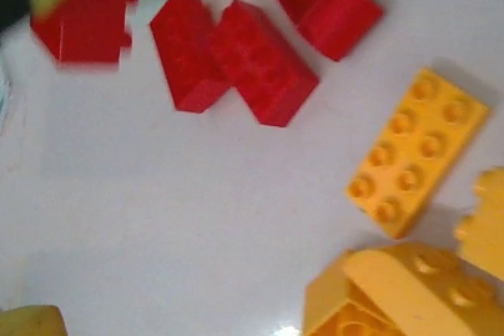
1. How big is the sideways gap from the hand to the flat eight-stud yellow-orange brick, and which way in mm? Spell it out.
Forty-two millimetres to the right
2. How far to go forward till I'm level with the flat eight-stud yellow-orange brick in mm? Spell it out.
One hundred one millimetres
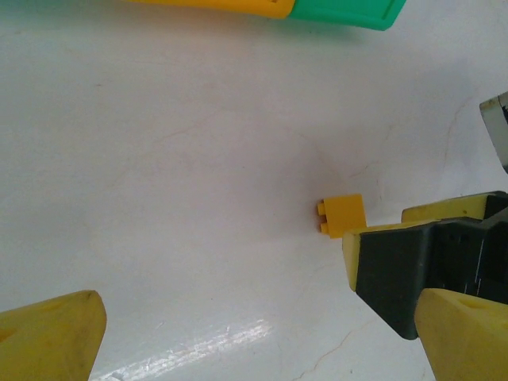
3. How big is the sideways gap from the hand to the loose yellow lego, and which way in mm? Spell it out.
Sixty-seven millimetres to the right
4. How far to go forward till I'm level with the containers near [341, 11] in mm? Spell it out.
Two hundred six millimetres
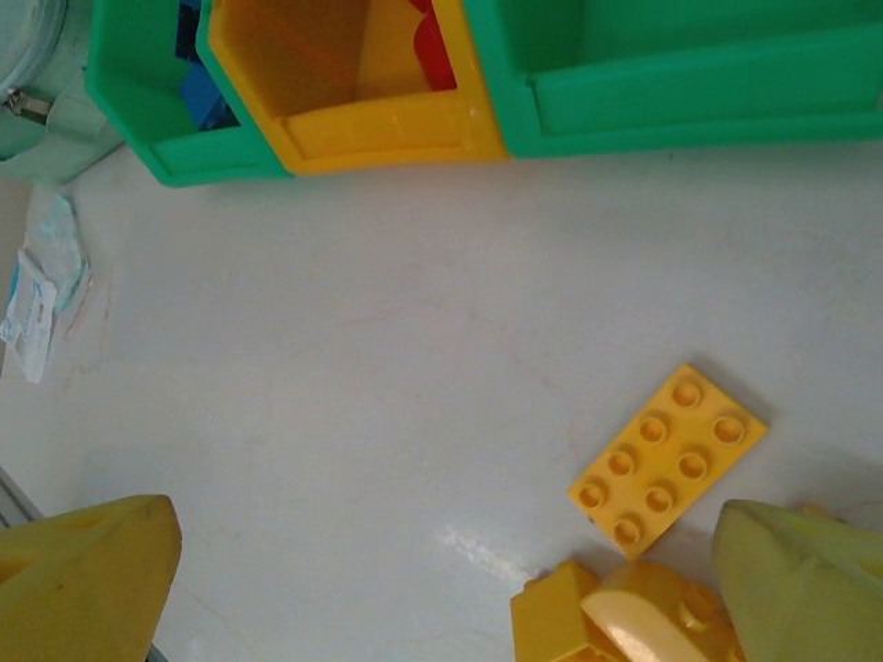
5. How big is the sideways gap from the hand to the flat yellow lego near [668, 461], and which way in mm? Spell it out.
Seventy-four millimetres to the right
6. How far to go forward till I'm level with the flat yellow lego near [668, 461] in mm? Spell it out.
Seventy-one millimetres
